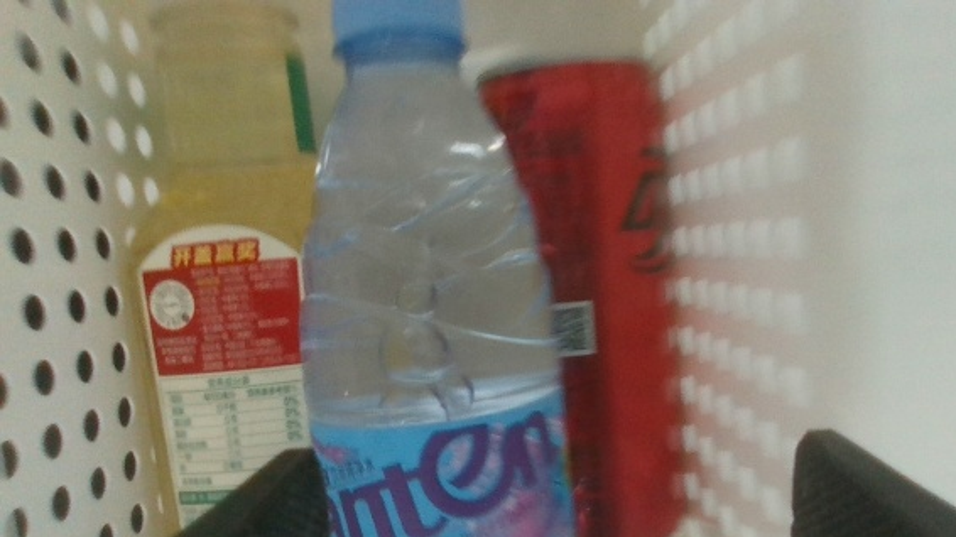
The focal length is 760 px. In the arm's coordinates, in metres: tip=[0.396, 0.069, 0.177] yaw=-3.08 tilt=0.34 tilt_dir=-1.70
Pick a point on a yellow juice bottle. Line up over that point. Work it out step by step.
Yellow juice bottle: pixel (222, 269)
Going straight down, the gripper lands at: (537, 419)
Offset right in the picture: about -0.092 m
Offset up in the picture: about 0.042 m
Picture right, in the arm's axes = (cos(yaw), sin(yaw)) = (cos(-3.08), sin(-3.08)) = (-0.998, -0.062)
Picture up, in the arm's axes = (-sin(yaw), cos(yaw)) = (0.062, -0.998)
Move = offset right * picture right + offset up * picture up = -0.092 * (-0.998, -0.062) + 0.042 * (0.062, -0.998) = (0.094, -0.036) m
New position = tip + move = (0.396, 0.069) + (0.094, -0.036) = (0.490, 0.033) m
Length of the move = sqrt(0.094^2 + (-0.036)^2) = 0.101 m
Already lined up (within 0.02 m)? 0.101 >= 0.02, so no
